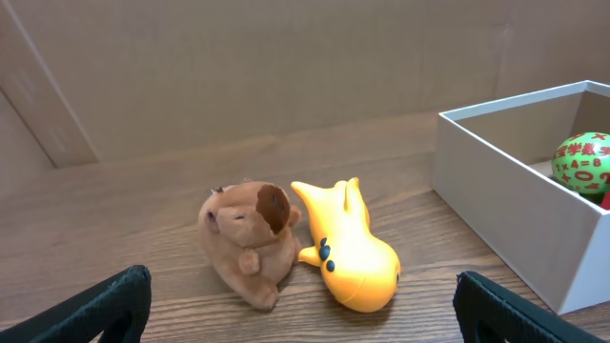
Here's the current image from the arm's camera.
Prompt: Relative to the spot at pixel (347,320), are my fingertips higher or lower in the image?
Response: higher

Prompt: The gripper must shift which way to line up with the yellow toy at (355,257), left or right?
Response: right

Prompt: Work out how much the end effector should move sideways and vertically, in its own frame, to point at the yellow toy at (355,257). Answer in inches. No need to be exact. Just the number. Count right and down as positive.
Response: [1, 4]

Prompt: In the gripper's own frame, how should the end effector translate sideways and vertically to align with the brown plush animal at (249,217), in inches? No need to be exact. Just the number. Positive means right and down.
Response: [-2, 3]

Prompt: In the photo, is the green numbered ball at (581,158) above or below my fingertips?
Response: above

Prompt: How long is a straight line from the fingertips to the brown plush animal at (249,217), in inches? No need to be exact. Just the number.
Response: 6

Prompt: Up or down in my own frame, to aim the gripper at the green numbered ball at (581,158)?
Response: down

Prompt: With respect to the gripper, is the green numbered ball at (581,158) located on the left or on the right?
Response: right

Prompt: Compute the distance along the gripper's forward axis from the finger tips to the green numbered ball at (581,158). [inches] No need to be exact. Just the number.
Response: 9

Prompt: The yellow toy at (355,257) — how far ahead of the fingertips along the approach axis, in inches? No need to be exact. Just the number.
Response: 5

